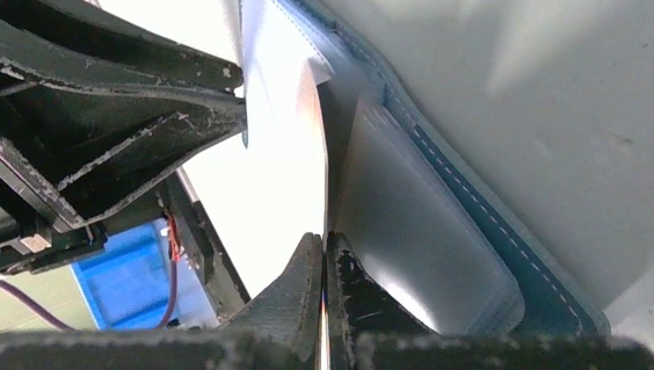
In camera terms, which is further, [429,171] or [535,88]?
[429,171]

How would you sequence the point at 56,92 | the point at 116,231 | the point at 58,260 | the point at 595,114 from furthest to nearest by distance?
the point at 116,231 > the point at 58,260 > the point at 56,92 > the point at 595,114

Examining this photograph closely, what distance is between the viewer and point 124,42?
0.190 meters

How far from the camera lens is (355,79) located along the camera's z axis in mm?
133

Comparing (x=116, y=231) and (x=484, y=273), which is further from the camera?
(x=116, y=231)

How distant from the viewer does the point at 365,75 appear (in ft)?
0.434

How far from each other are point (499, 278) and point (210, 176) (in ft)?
0.834

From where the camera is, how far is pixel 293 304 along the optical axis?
0.294 feet

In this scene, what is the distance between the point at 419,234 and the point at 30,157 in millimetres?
128

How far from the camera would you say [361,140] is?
0.449 ft

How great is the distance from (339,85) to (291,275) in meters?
0.058

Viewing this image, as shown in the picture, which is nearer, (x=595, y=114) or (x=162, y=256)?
(x=595, y=114)

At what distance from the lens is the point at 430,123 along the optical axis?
12.5cm

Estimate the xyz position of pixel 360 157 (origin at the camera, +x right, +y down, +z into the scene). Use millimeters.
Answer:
(9, -8, 139)

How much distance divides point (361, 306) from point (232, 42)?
0.166 m

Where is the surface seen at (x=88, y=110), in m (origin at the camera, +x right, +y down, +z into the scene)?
(-0.082, -0.026, 0.171)

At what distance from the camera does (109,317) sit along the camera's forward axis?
70.9 cm

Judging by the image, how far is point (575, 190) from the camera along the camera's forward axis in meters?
0.095

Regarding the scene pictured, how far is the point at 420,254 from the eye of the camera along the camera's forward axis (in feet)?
0.432

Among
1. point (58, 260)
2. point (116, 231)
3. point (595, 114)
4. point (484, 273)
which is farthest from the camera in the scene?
point (116, 231)

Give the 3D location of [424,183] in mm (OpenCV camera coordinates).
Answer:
(24, 0, 120)

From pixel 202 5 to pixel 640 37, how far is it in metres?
0.207

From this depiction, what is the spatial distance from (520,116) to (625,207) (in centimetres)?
2.6
